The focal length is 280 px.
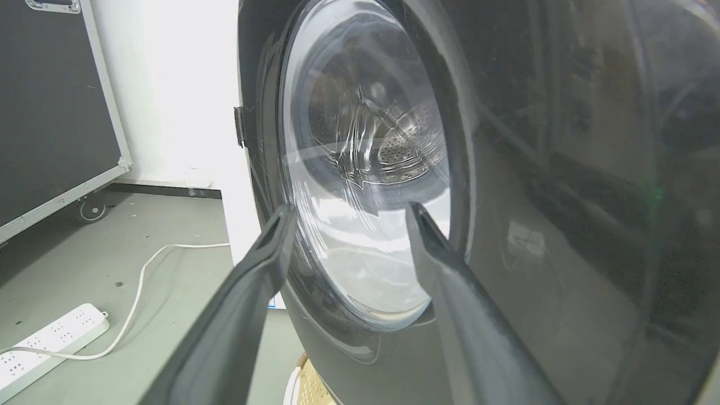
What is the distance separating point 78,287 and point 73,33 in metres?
0.734

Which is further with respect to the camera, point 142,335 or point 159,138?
point 159,138

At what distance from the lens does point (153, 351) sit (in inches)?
22.67

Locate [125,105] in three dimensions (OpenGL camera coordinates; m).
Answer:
(-0.852, 0.338, -0.984)

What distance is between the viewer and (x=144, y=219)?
3.311ft

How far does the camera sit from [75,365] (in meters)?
0.537

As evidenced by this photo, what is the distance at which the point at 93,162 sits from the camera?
89.2 cm

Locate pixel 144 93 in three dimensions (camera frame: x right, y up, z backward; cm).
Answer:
(-75.9, 37.3, -95.9)

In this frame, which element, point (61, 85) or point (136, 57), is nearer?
point (61, 85)

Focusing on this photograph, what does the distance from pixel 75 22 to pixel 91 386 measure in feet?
3.190

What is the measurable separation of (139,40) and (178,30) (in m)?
0.149

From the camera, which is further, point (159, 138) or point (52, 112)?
point (159, 138)

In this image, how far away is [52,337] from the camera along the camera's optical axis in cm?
55.7

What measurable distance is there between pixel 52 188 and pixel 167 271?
42.3cm

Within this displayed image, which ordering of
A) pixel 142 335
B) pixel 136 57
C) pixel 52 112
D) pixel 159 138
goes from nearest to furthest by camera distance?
pixel 142 335, pixel 52 112, pixel 136 57, pixel 159 138

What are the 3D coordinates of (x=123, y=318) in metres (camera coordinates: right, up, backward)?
(-0.561, -0.294, -0.642)

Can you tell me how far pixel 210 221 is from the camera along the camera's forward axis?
1013 mm

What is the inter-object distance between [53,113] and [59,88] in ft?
0.255

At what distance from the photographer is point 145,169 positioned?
111.0cm

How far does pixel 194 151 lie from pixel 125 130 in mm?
271

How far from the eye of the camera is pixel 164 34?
0.865 m

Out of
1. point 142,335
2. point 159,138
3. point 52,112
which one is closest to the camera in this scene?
point 142,335

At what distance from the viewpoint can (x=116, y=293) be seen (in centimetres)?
70.5
